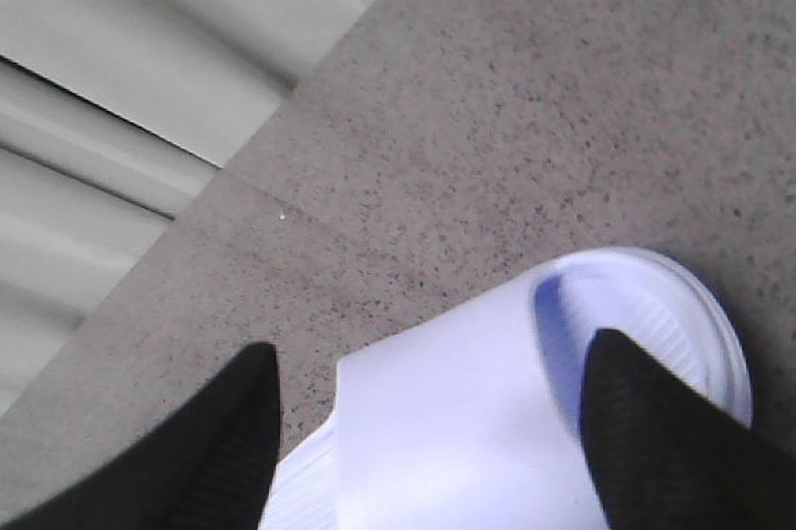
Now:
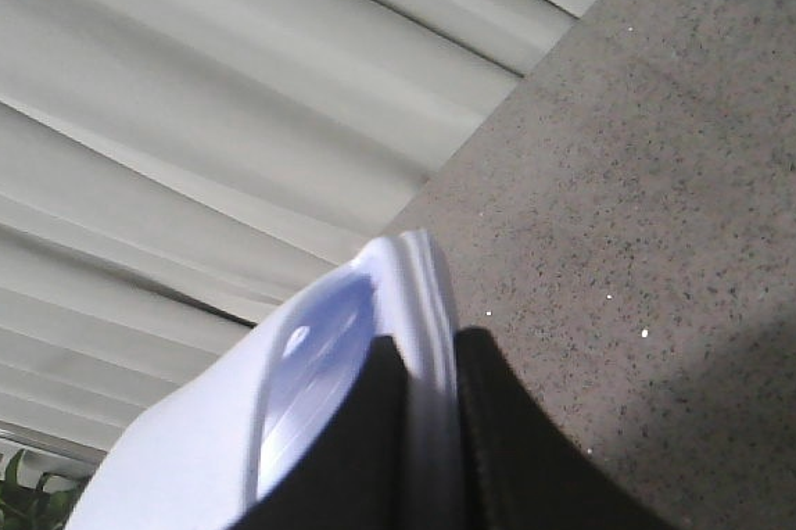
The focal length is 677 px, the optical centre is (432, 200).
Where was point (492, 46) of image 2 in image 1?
[139, 192]
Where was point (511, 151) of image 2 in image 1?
[157, 295]
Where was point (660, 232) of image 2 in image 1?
hidden
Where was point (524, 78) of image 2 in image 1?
[174, 221]
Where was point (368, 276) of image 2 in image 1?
moved
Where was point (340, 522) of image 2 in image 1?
on the gripper
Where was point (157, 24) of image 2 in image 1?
out of view
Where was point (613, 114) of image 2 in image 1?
[238, 262]
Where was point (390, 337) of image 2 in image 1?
moved
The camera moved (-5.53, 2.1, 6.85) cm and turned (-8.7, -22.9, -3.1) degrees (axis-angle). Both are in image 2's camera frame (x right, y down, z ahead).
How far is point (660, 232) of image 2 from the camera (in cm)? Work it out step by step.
Match in image 1: hidden, so can't triangulate
Depth by eye ≈ 35.0 cm
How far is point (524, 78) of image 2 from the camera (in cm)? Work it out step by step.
Match in image 1: (174, 221)
Lens distortion: small
Corrected for the turn = (174, 221) rotated by (8.7, 22.9, 3.1) degrees = (458, 112)
Shift in x = 458 − 524 = -66 px
Pixels from centre = 458 − 432 = 26 px
Depth = (focal length × move right − pixels from centre × move ahead) / shift = (677 × (-5.53) − 26 × 6.85) / (-66) = (-3743.81 − 178.1) / (-66) = -3921.91 / (-66) = 59.4 cm
